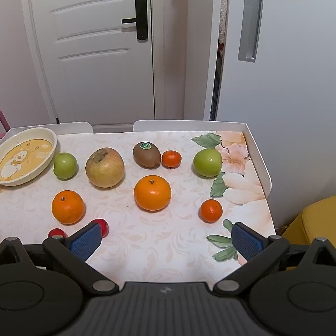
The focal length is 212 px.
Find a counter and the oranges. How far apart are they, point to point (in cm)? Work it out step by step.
Counter: at (150, 249), depth ≈ 30.9 cm
Oranges: at (151, 192), depth ≈ 33.2 cm
Gap in the image plane ≈ 8.6 cm
Depth gap = 33.2 − 30.9 = 2.3 cm
Straight-line distance = √(gap in the image plane² + depth gap²) = √(8.6² + 2.3²) = 8.9 cm
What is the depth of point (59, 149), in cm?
47.7
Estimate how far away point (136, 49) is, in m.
1.097
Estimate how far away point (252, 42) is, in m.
0.394
